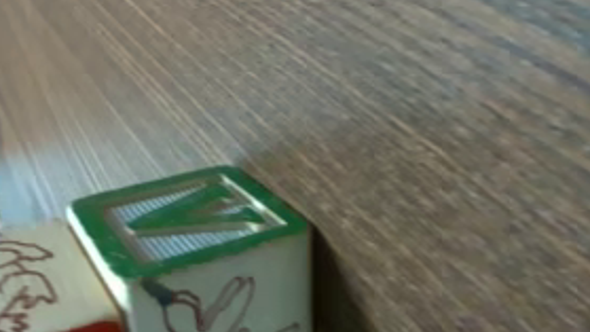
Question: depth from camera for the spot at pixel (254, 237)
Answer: Approx. 9.8 centimeters

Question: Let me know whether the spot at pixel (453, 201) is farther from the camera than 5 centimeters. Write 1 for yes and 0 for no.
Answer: 1

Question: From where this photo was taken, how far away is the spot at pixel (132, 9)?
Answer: Approx. 15.6 centimeters

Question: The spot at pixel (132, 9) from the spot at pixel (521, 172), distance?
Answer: Approx. 11.3 centimeters

